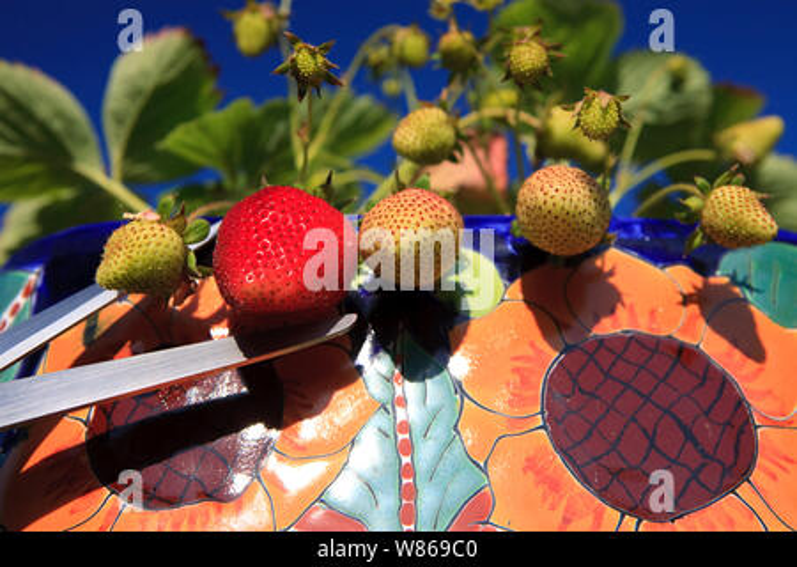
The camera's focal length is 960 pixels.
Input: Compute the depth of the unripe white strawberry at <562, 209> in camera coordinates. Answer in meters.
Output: 0.236 m.
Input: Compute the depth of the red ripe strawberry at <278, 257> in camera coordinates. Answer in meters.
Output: 0.226 m.
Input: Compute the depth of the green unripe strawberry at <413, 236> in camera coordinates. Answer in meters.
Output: 0.228 m.
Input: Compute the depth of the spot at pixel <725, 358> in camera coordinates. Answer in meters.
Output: 0.248 m.
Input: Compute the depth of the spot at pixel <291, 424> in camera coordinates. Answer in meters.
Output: 0.231 m.
